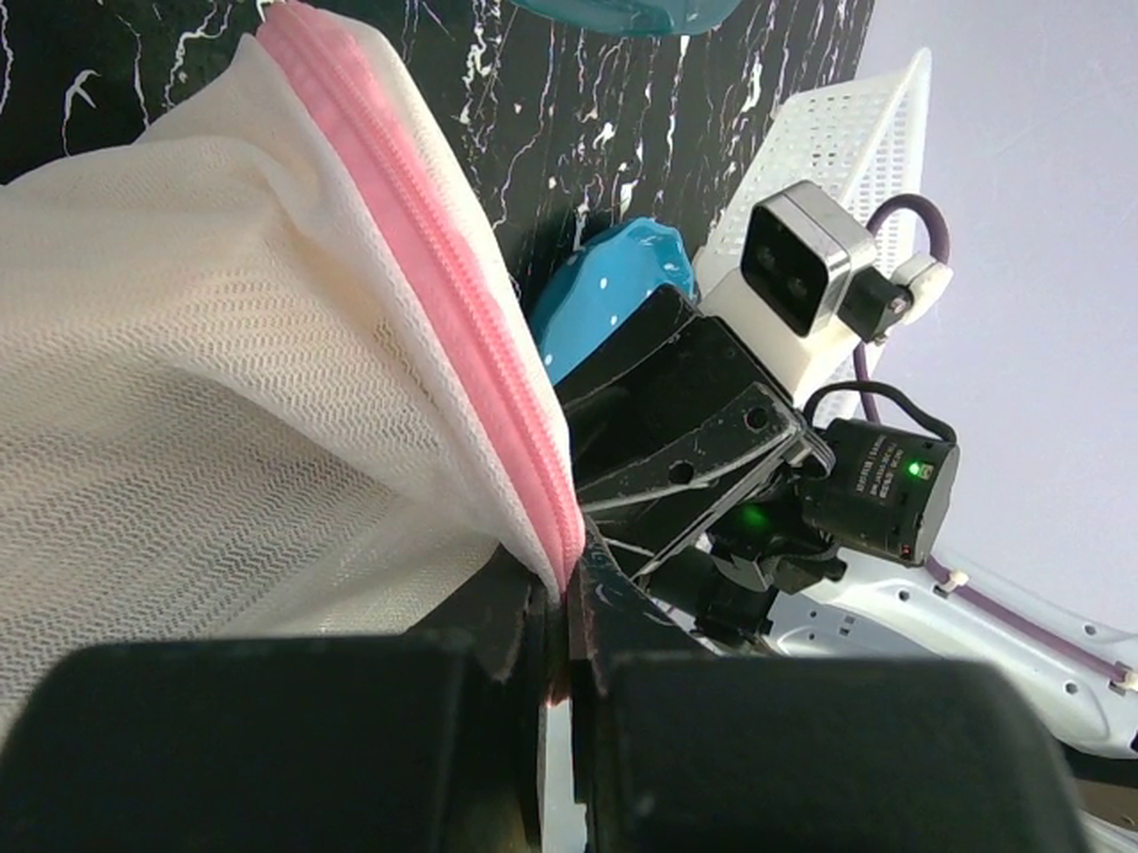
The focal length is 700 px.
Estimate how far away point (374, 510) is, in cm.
13.1
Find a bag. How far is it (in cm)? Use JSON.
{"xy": [232, 430], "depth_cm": 12.3}
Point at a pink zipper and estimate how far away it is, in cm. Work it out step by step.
Position in the image: (317, 54)
Opposite edges: (419, 297), (478, 264)
Size in the image = √((478 − 419)² + (297 − 264)²) = 68 px
Actual size ≈ 1.0 cm
Distance = focal length × actual size ÷ size in the image = 700 × 1.0 ÷ 68 = 10.3 cm
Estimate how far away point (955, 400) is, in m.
0.786
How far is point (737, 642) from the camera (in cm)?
59.7
